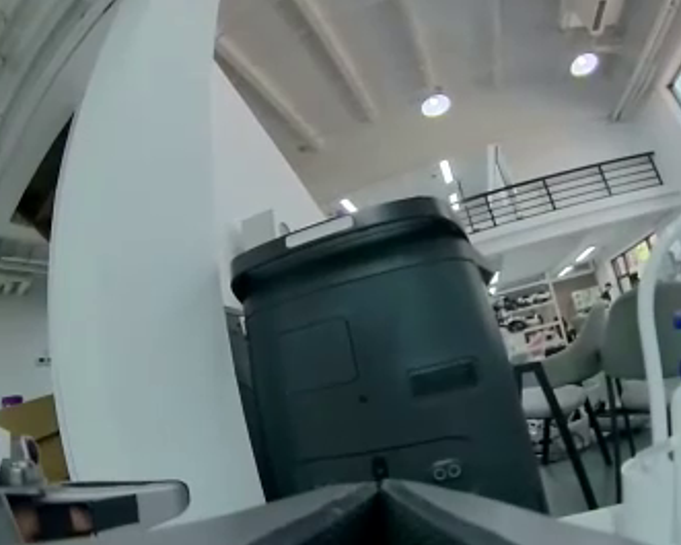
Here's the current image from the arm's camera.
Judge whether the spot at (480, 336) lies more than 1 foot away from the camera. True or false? True
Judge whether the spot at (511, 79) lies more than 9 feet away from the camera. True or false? True
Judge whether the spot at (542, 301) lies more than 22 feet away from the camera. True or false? False
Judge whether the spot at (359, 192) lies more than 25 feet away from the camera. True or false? False
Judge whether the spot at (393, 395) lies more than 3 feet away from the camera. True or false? False
